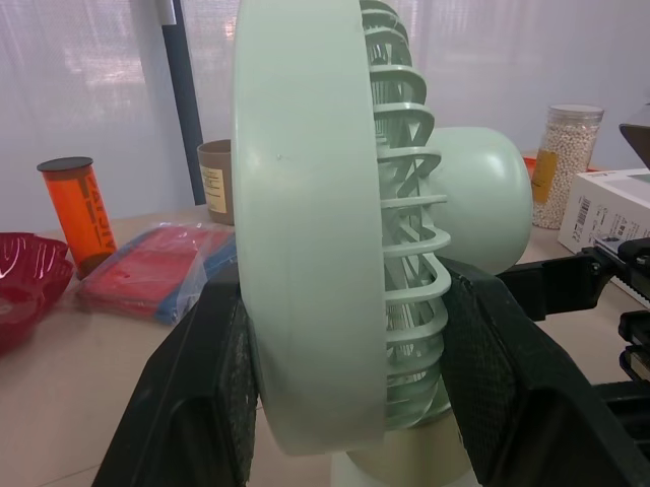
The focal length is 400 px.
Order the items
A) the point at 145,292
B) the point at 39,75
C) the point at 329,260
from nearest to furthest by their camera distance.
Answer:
the point at 329,260 → the point at 145,292 → the point at 39,75

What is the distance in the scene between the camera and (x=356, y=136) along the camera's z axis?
6.8cm

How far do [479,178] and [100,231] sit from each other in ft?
1.568

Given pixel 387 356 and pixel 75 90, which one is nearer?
pixel 387 356

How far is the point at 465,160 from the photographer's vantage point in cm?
11.8

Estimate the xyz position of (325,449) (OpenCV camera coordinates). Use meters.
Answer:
(0.000, 0.042, 0.081)

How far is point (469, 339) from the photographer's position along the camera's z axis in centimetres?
6.9

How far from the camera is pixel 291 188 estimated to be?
0.067 metres

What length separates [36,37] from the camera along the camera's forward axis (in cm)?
68.1

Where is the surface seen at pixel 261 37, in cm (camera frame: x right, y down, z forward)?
(-1.2, -3.9, 7.4)

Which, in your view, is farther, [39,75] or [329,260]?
[39,75]

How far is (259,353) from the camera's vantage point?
0.071m

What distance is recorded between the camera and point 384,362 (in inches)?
2.71

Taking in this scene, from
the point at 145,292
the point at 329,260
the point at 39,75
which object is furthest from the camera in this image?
the point at 39,75

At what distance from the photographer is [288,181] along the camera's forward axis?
0.067m

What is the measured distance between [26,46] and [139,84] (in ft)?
0.593

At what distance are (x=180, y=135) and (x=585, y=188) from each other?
724 millimetres

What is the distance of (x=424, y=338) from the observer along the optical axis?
0.073 metres

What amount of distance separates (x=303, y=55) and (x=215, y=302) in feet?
0.156

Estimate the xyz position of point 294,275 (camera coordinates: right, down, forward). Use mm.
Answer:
(-5, 5, 66)

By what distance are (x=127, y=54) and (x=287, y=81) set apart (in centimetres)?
82.3

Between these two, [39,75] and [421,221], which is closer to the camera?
[421,221]

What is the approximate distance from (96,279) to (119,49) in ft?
1.671
